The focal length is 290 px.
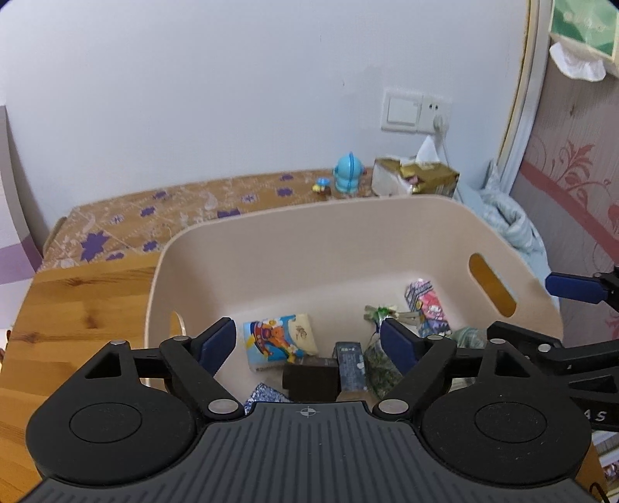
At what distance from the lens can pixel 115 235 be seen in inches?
15.99

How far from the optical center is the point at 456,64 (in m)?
0.46

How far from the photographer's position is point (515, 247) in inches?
20.16

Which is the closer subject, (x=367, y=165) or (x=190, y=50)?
(x=190, y=50)

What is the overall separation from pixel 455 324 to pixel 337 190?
12.27 inches

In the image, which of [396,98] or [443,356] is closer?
[443,356]

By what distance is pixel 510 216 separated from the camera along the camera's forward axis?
517mm

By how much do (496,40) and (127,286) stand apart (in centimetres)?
86.7

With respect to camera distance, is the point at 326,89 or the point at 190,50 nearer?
the point at 190,50

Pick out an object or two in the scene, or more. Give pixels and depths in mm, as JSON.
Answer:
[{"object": "black box", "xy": [309, 377], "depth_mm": 219}, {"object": "patterned mat", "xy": [154, 216], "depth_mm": 443}, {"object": "beige plastic bin", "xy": [348, 231], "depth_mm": 282}, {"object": "cartoon packet", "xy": [277, 341], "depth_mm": 260}, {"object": "wooden table", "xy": [77, 309], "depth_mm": 291}, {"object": "pink packet", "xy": [427, 305], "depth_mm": 293}]

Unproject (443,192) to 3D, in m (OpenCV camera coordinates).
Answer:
(0.239, -0.111, 0.464)

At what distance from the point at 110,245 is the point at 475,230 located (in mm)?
508

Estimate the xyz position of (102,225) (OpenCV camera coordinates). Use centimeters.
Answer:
(-37.4, -5.3, 42.5)

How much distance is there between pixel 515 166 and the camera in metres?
0.62

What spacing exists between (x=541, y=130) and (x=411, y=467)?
0.82m

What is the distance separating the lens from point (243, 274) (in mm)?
279

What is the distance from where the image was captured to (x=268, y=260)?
27.7cm

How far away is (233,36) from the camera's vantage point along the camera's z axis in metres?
0.36
